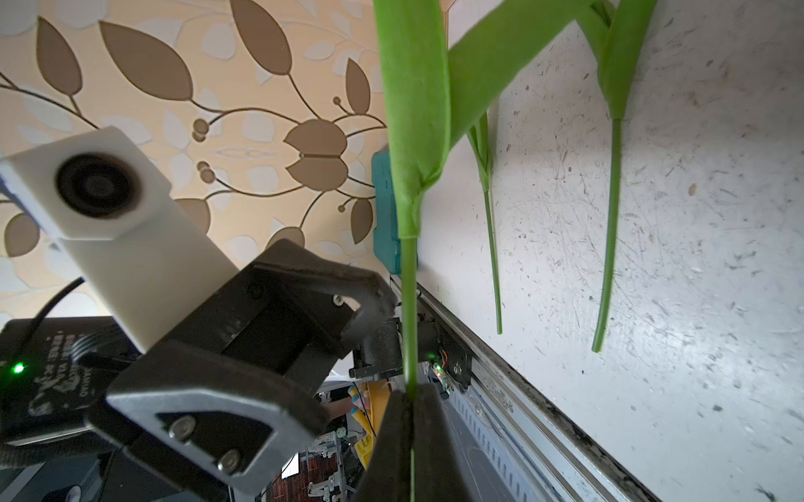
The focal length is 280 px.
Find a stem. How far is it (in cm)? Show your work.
Location: (615, 121)
Opposite edges: (599, 351), (619, 119)
Apparent size = √((619 - 599)² + (351 - 119)²) = 233 px
Physical size ≈ 16.2 cm
Depth = focal length · physical size / apparent size = 280 · 16.2 / 233 = 19.5 cm
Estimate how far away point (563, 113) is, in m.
0.236
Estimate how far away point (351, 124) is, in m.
0.679
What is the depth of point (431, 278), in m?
0.519
